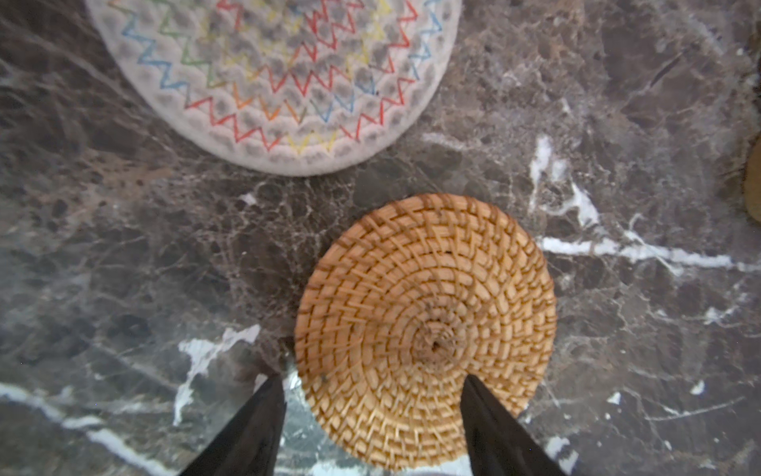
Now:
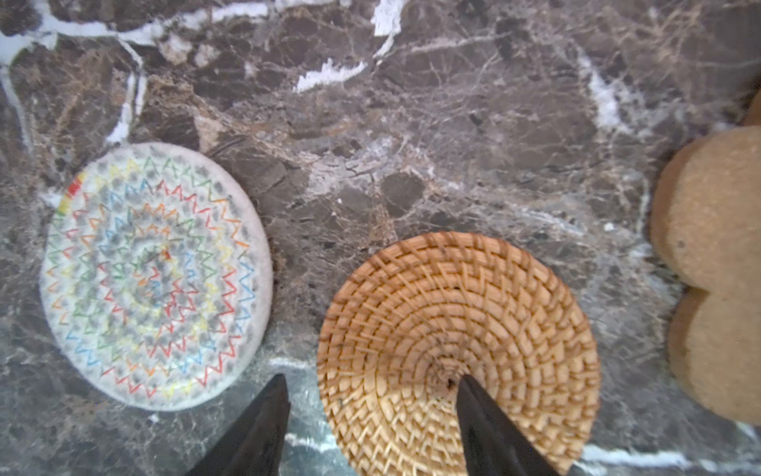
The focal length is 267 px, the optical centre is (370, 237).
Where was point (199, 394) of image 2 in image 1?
[347, 150]
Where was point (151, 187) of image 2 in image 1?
out of view
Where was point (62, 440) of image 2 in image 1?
[77, 224]
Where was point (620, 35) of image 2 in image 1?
out of view
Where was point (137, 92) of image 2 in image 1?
out of view
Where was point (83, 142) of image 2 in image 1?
out of view
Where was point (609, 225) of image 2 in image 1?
[745, 48]
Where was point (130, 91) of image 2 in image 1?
out of view
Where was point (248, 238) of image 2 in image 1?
out of view
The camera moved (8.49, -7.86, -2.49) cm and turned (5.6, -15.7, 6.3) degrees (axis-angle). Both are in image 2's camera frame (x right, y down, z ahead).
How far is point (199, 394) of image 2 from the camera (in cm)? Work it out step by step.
In image 1: (347, 150)
Lens distortion: small, but non-square pixels can throw off triangulation
Depth by eye: about 11.1 cm
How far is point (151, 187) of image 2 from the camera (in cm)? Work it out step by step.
In image 1: out of view, so can't triangulate
Depth by eye: about 10.9 cm
